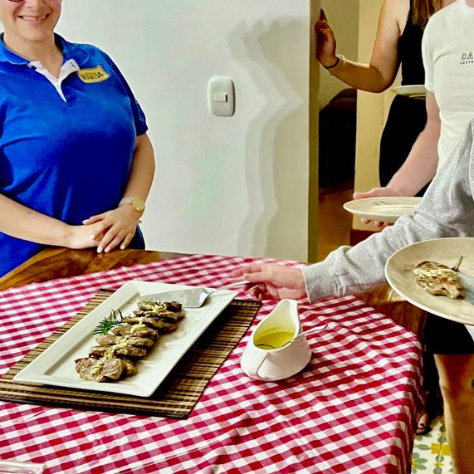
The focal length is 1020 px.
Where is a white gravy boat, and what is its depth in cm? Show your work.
Location: (277, 345)
Edges: (261, 378), (295, 300)
Size in the image = √((295 − 261)² + (378 − 300)²) = 85 px
Physical size ≈ 12.4 cm
Distance = focal length × physical size / size in the image = 1020 × 12.4 / 85 = 148.8 cm
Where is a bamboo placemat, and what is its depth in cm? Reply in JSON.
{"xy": [167, 392], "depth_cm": 142.7}
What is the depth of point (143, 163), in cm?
215.8
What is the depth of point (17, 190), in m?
1.96
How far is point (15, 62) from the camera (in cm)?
192.3
